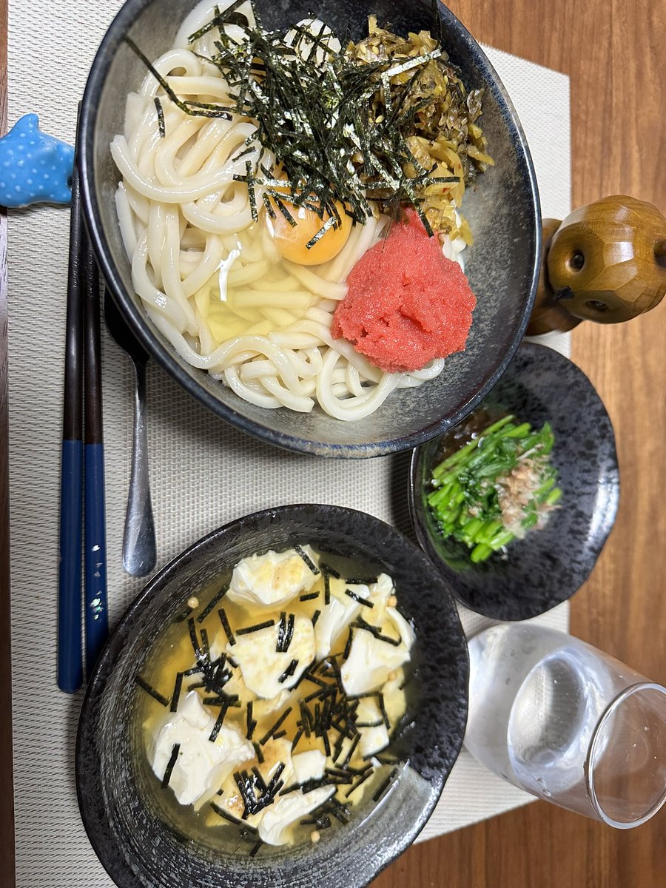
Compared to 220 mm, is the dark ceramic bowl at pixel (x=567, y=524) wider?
Nope.
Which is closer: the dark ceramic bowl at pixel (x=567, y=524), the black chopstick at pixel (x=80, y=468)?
The black chopstick.
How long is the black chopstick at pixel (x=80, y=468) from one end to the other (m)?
Approximately 0.208 m.
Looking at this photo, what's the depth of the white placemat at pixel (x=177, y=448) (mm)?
Approximately 373 mm.
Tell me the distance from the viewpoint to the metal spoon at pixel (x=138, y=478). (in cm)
Approximately 35.7 cm.
